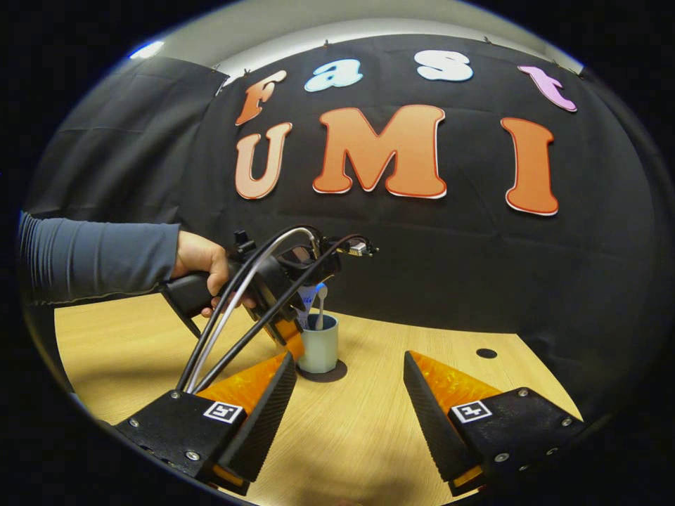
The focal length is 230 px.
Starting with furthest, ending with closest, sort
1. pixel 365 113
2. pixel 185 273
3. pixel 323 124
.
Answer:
pixel 323 124, pixel 365 113, pixel 185 273

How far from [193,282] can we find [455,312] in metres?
0.579

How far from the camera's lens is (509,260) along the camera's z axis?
1.404 ft

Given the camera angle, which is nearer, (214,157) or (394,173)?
(394,173)

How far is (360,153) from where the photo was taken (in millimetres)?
540

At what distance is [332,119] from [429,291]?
614mm

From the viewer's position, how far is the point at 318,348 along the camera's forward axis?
332 millimetres

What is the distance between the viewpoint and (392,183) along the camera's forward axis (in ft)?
1.699

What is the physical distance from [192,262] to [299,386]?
0.264 m

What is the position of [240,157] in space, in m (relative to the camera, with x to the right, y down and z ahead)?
(-0.386, -0.431, 0.757)

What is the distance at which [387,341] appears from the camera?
0.488m

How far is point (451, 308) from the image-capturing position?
0.519 meters

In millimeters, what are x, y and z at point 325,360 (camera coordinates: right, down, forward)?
(-23, 207, 341)

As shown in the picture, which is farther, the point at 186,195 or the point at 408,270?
the point at 186,195

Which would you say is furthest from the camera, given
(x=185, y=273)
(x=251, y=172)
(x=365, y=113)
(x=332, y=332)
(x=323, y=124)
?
(x=251, y=172)

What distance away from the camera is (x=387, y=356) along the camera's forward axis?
0.411m

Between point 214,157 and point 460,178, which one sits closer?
point 460,178

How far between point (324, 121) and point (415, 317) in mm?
700

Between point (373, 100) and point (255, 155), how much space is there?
1.526 ft

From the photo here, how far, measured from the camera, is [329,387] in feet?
0.990

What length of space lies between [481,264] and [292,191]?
1.902ft

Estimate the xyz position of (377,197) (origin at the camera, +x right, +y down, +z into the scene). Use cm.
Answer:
(10.1, -16.1, 54.6)

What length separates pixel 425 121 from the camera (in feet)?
1.462
